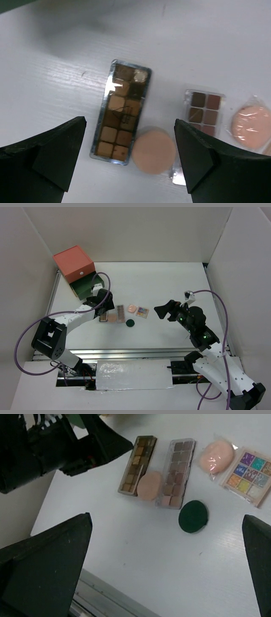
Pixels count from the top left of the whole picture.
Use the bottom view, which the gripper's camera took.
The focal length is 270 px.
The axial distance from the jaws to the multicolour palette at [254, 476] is 176 millimeters.
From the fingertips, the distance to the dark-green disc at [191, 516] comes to 272 millimeters.
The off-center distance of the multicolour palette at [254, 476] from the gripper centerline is 117 millimeters right.
